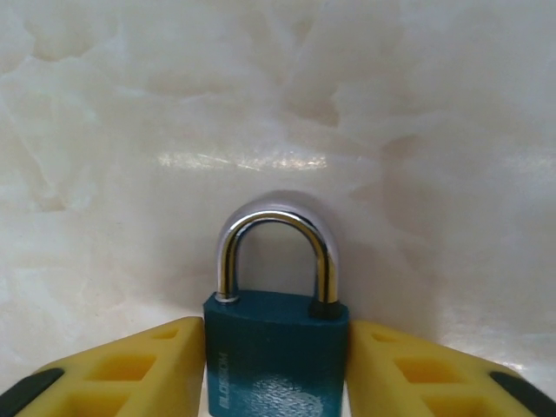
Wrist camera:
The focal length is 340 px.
To be level with the silver shackle, the gripper must still advance 0.009 m.
In the wrist camera view, aligning the jaws with the silver shackle takes a move of 0.004 m to the left and 0.033 m up.
The gap between the jaw tips and the padlock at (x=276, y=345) is about 0.010 m.
